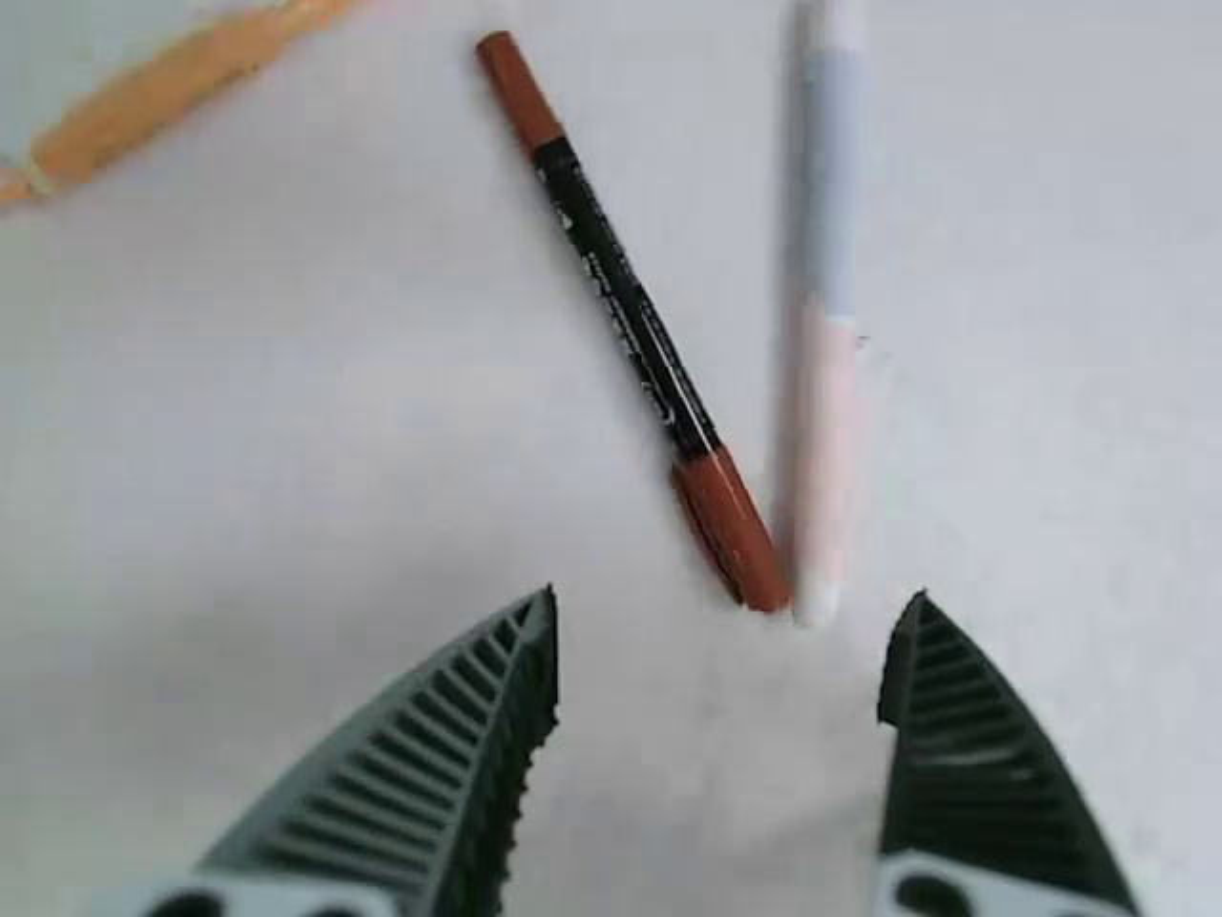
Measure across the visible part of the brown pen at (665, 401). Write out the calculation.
True size ≈ 14.0 cm
Endpoints: (485, 39), (771, 612)
Size in pixels = √((771 - 485)² + (612 - 39)²) = 640 px
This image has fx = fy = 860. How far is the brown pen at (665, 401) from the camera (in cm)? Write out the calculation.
Depth = focal length × true size / size in pixels = 860 × 14.0 / 640 = 18.8 cm
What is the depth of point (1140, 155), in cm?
20.5
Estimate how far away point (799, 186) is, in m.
0.198
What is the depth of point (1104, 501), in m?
0.215
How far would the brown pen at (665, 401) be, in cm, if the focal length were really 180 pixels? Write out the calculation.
Depth = focal length × true size / size in pixels = 180 × 14.0 / 640 = 3.9 cm
